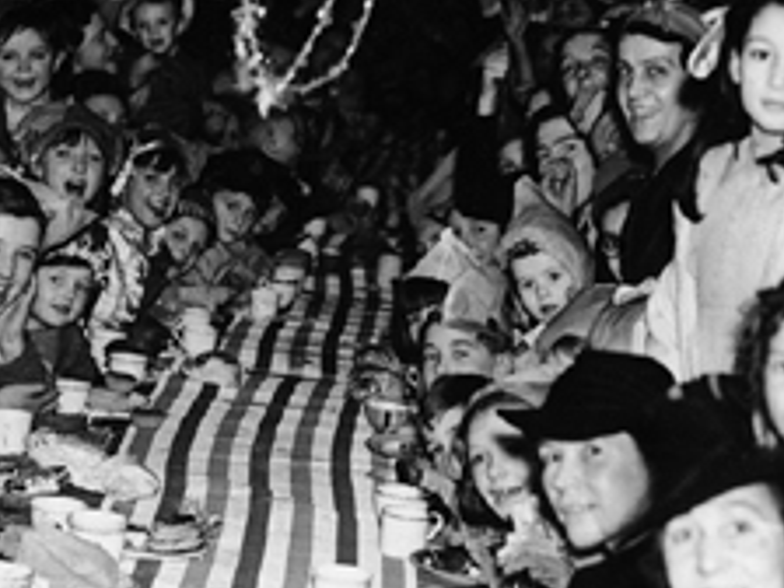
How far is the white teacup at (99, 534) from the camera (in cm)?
512.9
